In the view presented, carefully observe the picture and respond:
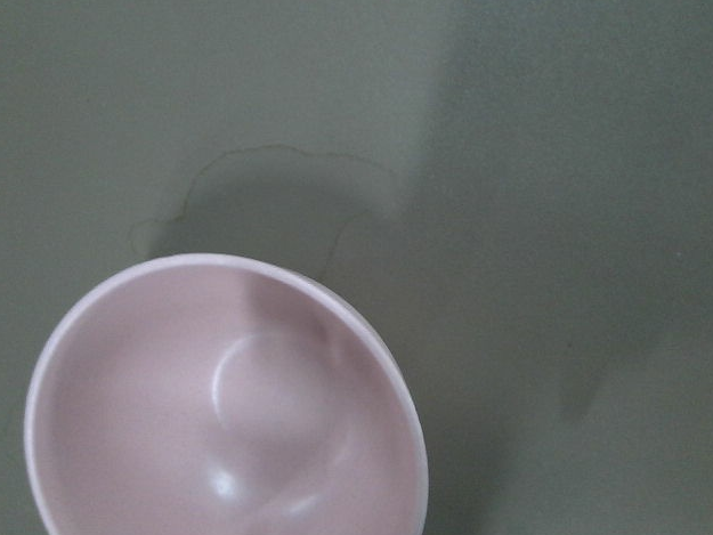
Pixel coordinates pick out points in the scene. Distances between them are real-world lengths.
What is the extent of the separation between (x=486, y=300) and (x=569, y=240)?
3.5 cm

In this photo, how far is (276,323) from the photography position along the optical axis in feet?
0.63

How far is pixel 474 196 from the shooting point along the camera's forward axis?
0.19 meters

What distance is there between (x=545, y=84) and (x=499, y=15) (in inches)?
1.13

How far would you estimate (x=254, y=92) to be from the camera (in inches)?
7.78

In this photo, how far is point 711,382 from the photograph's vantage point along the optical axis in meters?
0.18

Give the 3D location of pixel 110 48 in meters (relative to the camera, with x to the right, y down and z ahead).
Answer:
(-0.096, -0.086, 0.205)

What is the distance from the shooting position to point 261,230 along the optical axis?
0.665ft

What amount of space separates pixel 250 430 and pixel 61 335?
7.7 centimetres

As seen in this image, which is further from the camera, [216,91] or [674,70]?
[216,91]

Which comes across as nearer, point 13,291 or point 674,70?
point 674,70

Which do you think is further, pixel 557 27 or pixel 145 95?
pixel 145 95

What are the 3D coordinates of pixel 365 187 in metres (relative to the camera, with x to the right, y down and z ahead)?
(0.003, -0.029, 0.194)

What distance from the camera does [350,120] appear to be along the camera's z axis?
7.59 inches

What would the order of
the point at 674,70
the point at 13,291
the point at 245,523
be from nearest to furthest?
the point at 674,70
the point at 245,523
the point at 13,291

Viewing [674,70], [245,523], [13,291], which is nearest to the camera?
[674,70]

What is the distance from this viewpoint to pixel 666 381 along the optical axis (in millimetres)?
184

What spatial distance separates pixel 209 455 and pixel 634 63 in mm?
203

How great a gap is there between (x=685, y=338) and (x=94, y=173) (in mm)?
229

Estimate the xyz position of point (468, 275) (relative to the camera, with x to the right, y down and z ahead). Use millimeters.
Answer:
(40, 3, 192)

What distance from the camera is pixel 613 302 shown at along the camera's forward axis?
0.605 feet

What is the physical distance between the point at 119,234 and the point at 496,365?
0.16 metres

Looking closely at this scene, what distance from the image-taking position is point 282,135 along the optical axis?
0.20 meters
